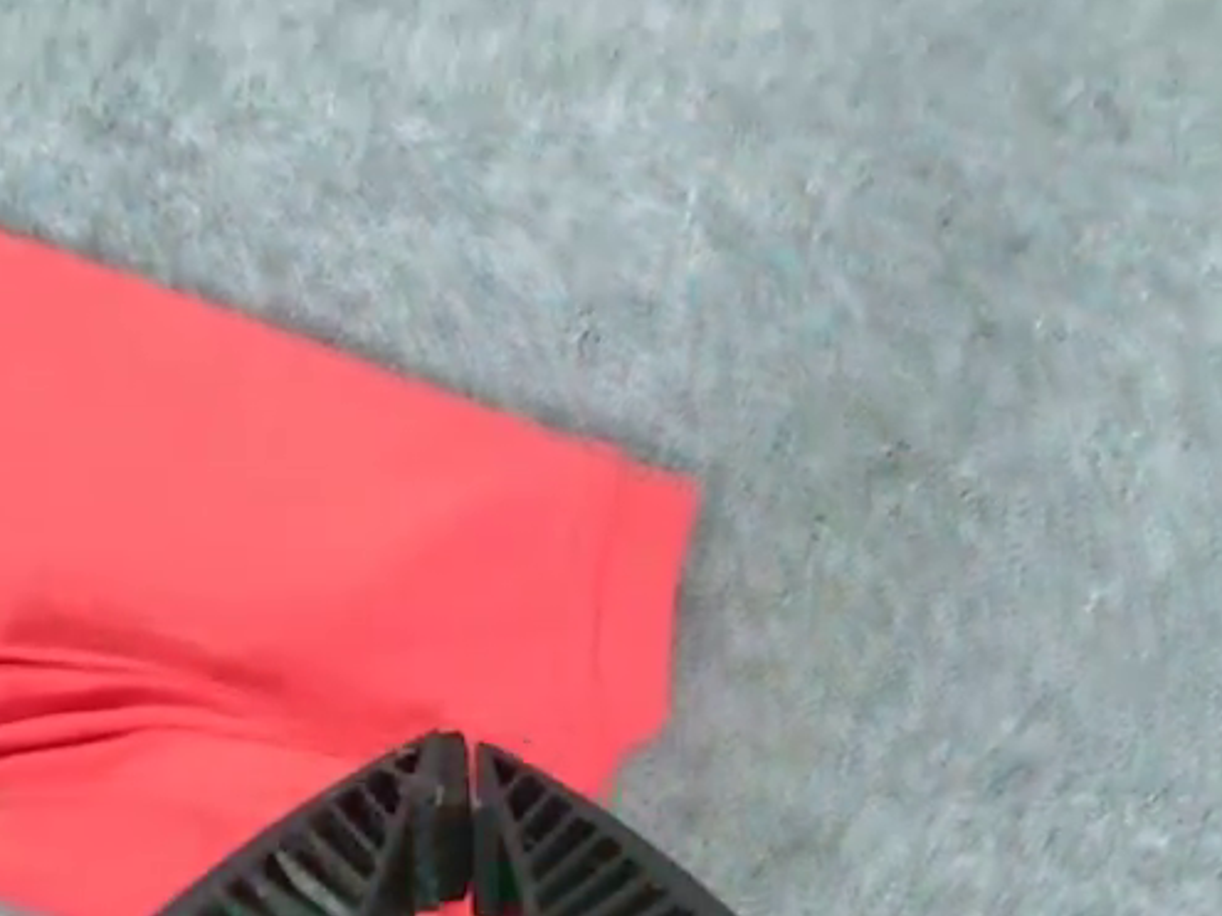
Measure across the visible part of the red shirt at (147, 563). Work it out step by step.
Actual size: about 13.3 cm
Edge pixels: (22, 906), (237, 317)
Size in pixels = sqrt((237 - 22)^2 + (906 - 317)^2) = 627 px
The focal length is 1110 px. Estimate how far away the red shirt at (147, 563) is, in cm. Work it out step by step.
Distance = focal length * actual size / size in pixels = 1110 * 13.3 / 627 = 23.5 cm
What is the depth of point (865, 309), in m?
0.27
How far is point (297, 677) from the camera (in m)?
0.25
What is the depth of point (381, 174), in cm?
24.6
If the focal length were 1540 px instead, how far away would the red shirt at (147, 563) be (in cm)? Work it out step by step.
Distance = focal length * actual size / size in pixels = 1540 * 13.3 / 627 = 32.7 cm
